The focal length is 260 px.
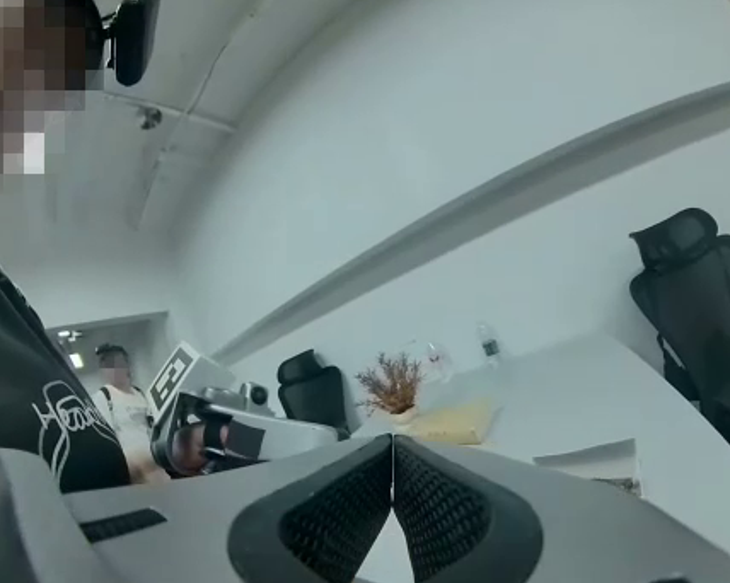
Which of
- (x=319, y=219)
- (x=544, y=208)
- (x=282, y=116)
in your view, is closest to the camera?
(x=544, y=208)

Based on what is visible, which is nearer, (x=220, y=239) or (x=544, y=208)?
(x=544, y=208)

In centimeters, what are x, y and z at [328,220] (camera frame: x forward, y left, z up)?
(132.8, 19.3, 36.8)

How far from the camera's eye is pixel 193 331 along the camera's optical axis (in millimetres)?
2430

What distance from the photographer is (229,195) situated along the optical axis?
6.077ft

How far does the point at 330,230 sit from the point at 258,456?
4.150 ft

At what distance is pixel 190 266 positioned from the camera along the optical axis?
2.339 metres

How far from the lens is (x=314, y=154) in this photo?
1358 mm

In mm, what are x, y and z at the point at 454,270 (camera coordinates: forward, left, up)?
(1123, -404, 101)

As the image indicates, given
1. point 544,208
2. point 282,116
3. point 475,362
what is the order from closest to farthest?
point 544,208 → point 475,362 → point 282,116

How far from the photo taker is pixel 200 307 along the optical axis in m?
2.267

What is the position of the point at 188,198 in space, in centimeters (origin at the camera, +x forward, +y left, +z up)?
(233.2, 179.1, 95.2)

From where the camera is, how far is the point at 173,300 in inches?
94.76

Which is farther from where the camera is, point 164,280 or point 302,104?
point 164,280

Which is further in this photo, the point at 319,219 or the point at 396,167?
the point at 319,219

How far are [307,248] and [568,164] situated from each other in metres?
1.314

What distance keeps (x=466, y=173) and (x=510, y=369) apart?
801 millimetres

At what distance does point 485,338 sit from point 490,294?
19.8cm

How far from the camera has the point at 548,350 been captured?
34.34 inches

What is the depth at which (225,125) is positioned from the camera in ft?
5.763

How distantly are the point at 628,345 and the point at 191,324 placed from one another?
3.344 m

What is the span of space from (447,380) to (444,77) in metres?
1.385

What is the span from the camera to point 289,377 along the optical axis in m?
1.592
